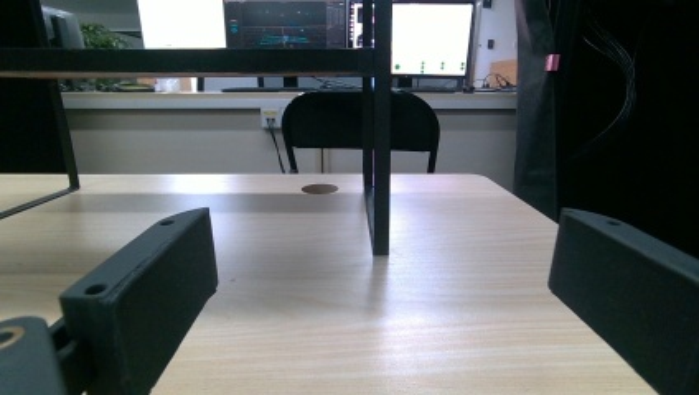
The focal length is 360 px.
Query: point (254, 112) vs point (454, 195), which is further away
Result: point (254, 112)
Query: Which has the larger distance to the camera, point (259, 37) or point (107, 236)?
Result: point (259, 37)
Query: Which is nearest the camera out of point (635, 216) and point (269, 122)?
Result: point (635, 216)
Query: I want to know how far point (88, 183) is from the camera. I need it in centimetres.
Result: approximately 53.9 cm
